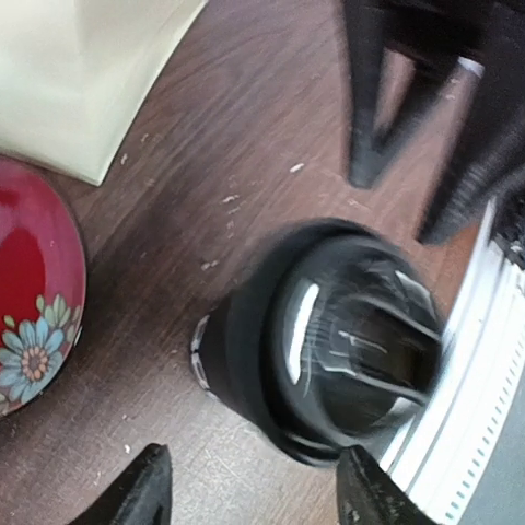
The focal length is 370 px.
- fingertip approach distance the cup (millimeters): 27
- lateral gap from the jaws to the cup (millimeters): right by 22
